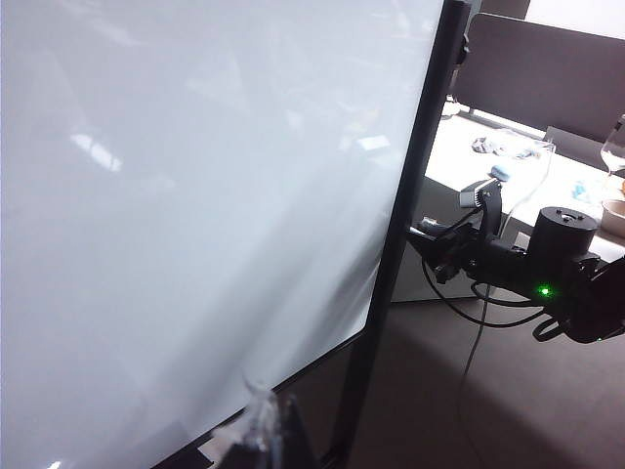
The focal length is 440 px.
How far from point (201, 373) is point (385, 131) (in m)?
0.334

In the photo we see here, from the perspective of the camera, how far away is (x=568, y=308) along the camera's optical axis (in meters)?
0.488

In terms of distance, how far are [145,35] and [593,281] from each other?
477 mm

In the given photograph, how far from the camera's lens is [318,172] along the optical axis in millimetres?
458

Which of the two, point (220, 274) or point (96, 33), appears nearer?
point (96, 33)

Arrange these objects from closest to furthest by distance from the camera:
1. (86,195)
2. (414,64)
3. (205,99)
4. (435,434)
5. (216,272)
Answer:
(86,195), (205,99), (216,272), (414,64), (435,434)

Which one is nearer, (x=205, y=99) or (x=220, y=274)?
(x=205, y=99)

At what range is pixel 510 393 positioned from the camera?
5.102ft

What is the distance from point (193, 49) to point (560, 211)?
43.4cm

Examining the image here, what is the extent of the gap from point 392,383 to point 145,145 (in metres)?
1.397

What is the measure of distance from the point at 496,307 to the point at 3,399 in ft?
6.315

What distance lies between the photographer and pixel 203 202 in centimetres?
36.7

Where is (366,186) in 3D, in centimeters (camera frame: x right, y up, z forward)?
(5.5, 6.0, 53.5)

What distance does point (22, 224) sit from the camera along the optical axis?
274 millimetres

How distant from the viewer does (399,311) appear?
6.114 feet

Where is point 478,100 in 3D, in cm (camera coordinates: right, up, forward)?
(58.9, 50.8, 166.9)

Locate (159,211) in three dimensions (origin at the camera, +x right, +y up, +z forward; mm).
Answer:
(-123, 19, 340)

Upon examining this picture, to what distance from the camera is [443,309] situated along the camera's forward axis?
1.911 metres

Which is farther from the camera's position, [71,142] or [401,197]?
[401,197]

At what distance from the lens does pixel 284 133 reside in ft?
1.311

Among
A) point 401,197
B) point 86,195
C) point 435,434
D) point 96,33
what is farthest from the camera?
point 435,434

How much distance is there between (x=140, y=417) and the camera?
1.395 feet

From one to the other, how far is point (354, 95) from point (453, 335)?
1518mm
